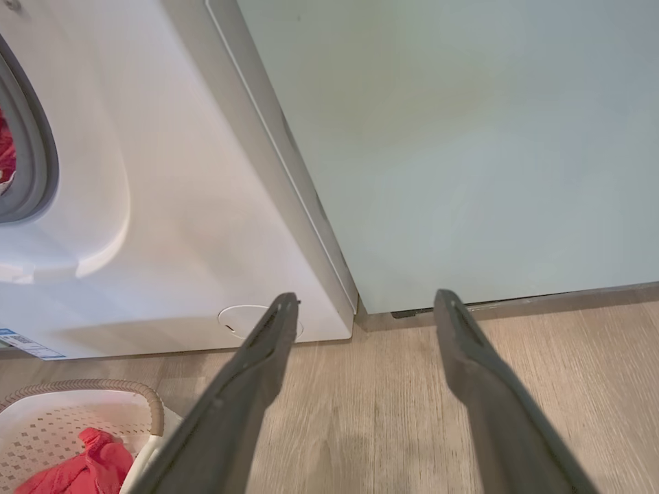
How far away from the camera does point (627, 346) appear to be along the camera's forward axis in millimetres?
385

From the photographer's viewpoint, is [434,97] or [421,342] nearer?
[434,97]

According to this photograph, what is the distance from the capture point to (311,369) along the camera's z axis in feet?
1.641

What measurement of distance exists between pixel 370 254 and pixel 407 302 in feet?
0.340

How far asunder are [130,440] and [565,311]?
641 mm

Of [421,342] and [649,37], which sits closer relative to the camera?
[649,37]

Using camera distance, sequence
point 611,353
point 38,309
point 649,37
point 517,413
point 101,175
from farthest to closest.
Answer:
1. point 38,309
2. point 611,353
3. point 101,175
4. point 649,37
5. point 517,413

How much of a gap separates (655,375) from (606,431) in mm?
98

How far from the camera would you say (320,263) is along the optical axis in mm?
369

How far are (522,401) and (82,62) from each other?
0.278 m

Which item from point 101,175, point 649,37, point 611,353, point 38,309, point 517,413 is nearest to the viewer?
point 517,413

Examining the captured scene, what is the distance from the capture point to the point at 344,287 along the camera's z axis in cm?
39.0

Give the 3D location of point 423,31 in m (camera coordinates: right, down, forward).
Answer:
(0.053, -0.121, 0.182)

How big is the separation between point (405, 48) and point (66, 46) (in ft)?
0.671

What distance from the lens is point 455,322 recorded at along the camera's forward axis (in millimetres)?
85

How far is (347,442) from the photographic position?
16.42 inches

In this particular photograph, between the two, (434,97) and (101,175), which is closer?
(434,97)

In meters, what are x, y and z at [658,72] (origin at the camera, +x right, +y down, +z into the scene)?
(0.204, -0.109, 0.181)

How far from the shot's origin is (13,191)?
0.331 meters

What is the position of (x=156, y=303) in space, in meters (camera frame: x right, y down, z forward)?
(-0.215, 0.071, 0.440)

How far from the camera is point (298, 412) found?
1.518 ft

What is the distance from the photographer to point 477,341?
0.079 m

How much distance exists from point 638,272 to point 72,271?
64.6 cm
